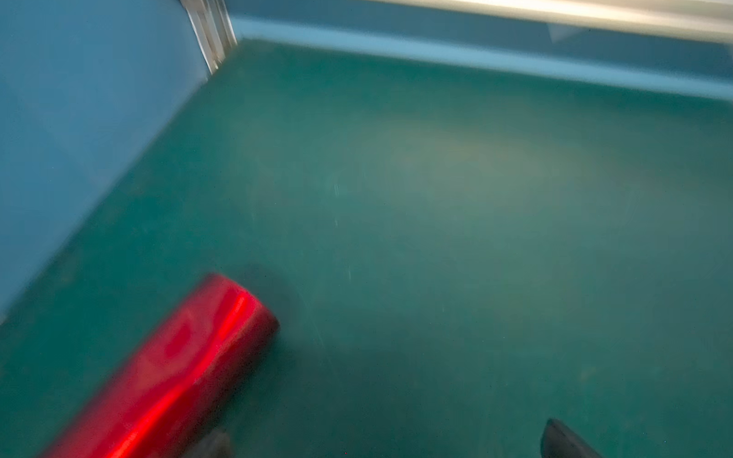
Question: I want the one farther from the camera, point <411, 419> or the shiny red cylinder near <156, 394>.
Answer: point <411, 419>

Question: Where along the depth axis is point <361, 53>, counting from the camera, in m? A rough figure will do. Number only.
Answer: 0.40

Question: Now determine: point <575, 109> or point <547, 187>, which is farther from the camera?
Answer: point <575, 109>

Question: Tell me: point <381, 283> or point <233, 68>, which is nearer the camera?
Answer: point <381, 283>

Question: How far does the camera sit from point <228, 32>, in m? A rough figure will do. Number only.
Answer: 0.42

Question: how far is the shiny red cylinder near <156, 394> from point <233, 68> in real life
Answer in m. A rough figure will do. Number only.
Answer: 0.35

